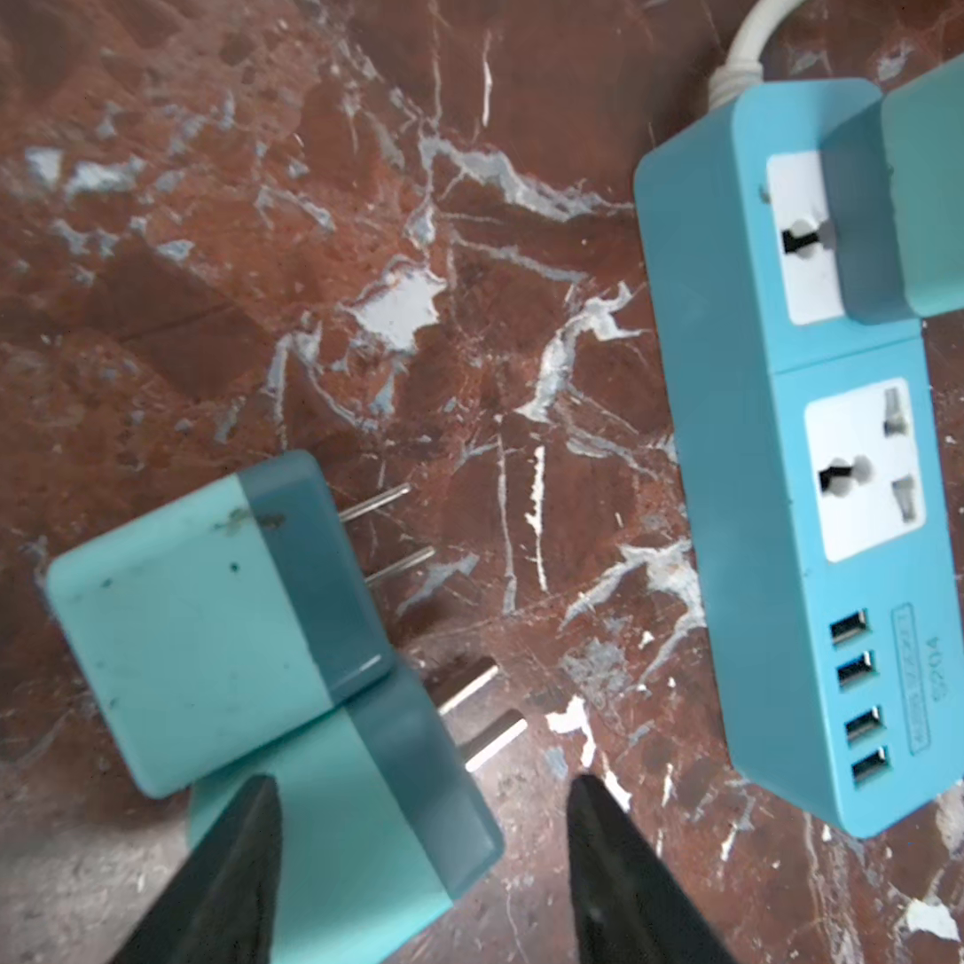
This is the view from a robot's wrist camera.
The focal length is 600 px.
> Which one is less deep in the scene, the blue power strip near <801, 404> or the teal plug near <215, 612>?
The teal plug.
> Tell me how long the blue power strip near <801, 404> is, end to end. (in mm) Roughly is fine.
Roughly 158 mm.
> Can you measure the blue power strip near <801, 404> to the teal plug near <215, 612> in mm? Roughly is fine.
Roughly 125 mm.
